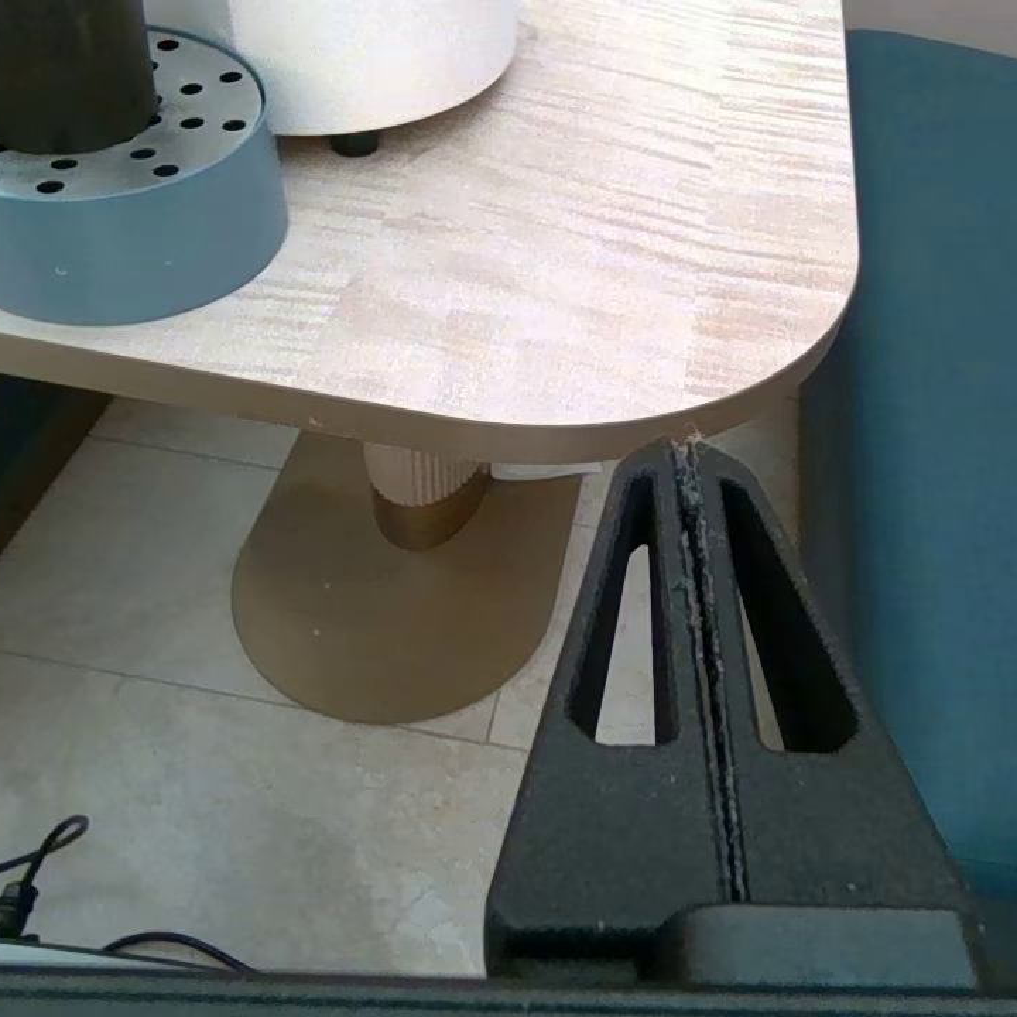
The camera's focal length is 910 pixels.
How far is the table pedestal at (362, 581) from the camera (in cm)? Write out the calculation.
True span ≈ 39.7 cm
Edge pixels: (238, 561), (551, 613)
Span in the image = sqrt((551 - 238)^2 + (613 - 561)^2) = 317 px
Depth = focal length * true span / span in the image = 910 * 39.7 / 317 = 114.0 cm
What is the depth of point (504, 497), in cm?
122.4
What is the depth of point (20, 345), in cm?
30.4
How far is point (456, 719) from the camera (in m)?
1.025
